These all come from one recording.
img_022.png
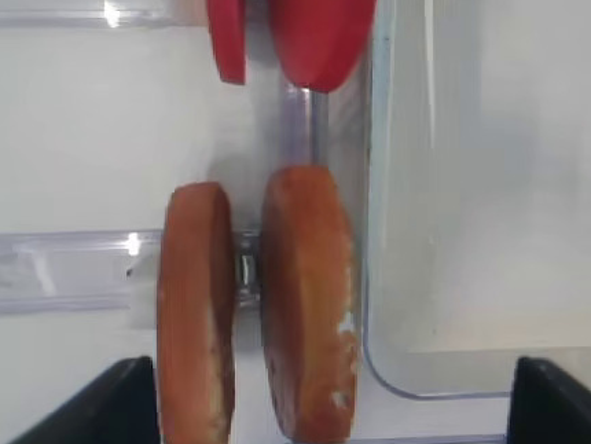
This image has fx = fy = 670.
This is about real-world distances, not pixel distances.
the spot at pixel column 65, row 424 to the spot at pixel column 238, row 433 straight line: 22.9 cm
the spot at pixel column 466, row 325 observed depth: 30.0 cm
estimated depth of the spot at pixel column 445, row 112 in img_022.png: 27.4 cm
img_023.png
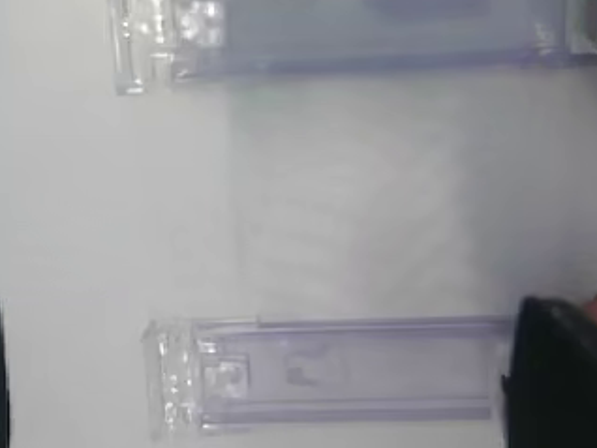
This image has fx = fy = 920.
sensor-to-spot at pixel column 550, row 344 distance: 10.7 cm
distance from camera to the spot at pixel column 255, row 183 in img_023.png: 27.8 cm
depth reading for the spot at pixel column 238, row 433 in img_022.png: 31.1 cm
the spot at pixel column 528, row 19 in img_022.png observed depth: 26.5 cm
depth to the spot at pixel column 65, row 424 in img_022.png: 9.3 cm
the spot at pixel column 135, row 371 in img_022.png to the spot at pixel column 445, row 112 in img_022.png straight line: 19.9 cm
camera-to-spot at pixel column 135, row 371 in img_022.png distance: 10.9 cm
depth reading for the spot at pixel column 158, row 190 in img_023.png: 27.9 cm
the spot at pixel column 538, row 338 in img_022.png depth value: 30.3 cm
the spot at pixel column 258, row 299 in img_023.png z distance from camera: 29.3 cm
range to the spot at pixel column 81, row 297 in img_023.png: 29.2 cm
